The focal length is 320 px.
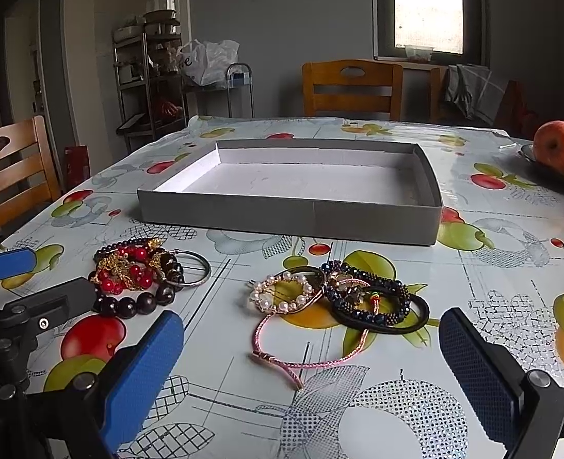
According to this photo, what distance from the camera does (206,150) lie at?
0.443m

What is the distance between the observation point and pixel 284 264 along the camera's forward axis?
0.247 meters

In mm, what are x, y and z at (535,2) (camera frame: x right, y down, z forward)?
(1115, -1035, 793)

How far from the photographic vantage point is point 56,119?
1.996 meters

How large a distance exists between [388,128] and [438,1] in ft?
3.584

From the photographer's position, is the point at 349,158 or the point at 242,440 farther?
the point at 349,158

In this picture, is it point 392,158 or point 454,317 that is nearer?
point 454,317

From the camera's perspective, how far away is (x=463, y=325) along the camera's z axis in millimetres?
87

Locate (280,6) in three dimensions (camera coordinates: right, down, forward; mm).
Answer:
(-29, -1041, 1227)

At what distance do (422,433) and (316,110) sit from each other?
51.31 inches

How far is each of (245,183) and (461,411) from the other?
0.341 meters

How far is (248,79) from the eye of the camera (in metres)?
1.337

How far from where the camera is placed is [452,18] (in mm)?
1098

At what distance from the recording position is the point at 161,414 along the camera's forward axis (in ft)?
0.451

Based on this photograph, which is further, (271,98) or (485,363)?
(271,98)

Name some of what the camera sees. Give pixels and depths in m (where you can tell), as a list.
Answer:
- pink cord (316,365)
- empty grey shallow box (292,213): 0.269 m

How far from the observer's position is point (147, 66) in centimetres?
217.2

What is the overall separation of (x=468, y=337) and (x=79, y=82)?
8.765 ft
